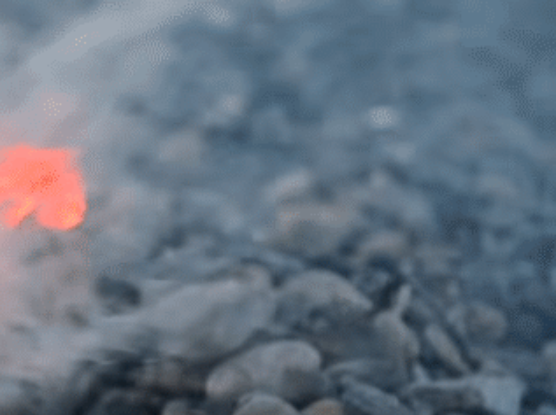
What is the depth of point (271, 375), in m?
2.036
